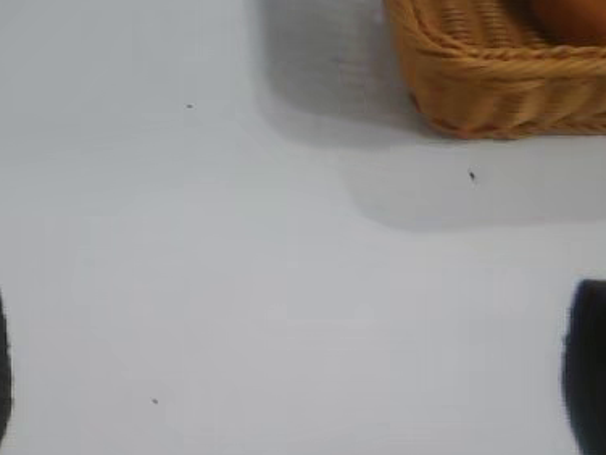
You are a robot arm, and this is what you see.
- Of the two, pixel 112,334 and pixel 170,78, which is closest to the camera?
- Pixel 112,334.
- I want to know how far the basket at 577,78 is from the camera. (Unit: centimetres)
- 40.3cm.
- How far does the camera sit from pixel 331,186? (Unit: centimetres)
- 45.2cm.
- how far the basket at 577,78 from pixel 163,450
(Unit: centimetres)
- 25.9cm.
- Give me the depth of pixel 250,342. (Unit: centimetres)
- 39.7cm.
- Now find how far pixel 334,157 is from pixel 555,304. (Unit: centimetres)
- 13.9cm.
